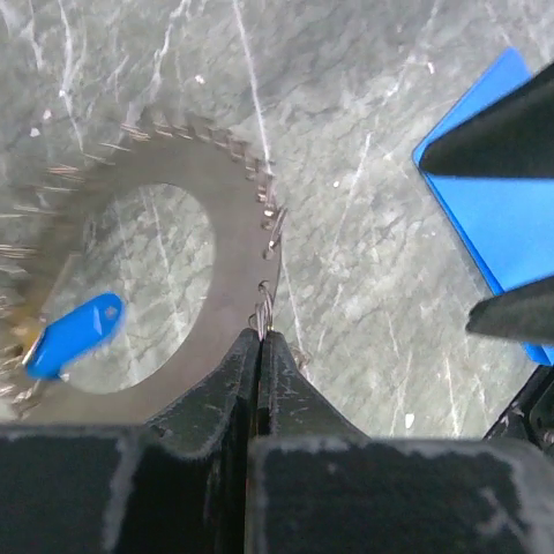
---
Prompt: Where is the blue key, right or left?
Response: left

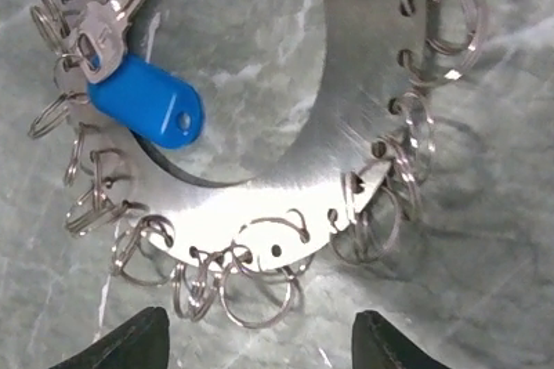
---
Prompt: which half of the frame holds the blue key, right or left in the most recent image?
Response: left

